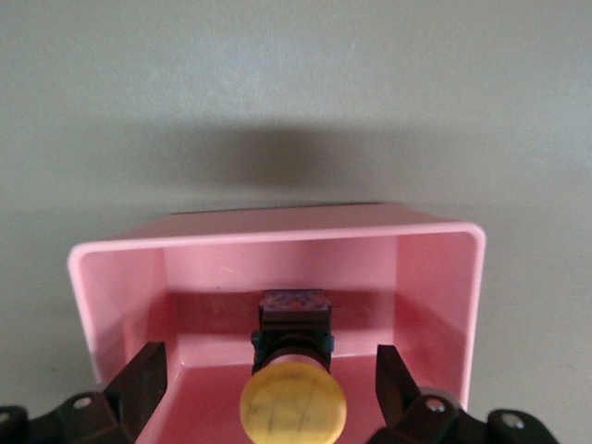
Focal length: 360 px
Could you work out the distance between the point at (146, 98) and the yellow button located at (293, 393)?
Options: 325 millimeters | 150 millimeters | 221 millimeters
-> 150 millimeters
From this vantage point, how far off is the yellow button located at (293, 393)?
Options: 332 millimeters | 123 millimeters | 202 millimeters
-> 123 millimeters
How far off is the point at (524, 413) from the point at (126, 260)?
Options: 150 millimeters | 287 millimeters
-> 150 millimeters
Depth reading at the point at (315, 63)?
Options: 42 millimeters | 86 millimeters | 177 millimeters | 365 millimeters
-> 177 millimeters
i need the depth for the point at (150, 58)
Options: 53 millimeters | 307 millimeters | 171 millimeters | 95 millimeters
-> 171 millimeters
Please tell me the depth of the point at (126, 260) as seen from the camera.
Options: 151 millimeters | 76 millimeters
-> 151 millimeters
